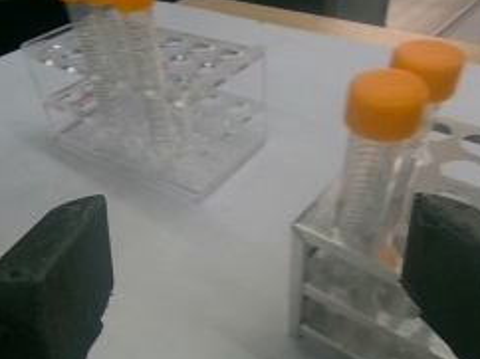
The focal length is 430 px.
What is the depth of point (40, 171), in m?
0.319
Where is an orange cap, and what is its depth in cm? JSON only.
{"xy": [387, 94], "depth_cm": 11.3}
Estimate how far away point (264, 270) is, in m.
0.237
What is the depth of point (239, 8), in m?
0.607
